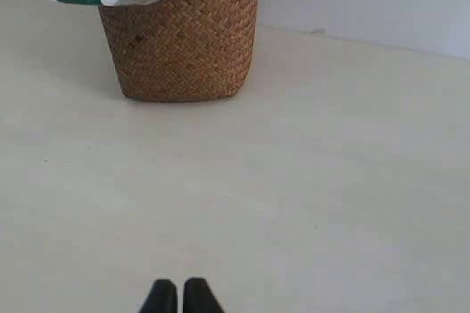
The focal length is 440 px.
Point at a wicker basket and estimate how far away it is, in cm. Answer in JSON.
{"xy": [182, 49], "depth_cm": 52.6}
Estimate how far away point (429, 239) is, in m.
0.424
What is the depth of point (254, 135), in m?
0.547
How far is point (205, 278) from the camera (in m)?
0.418
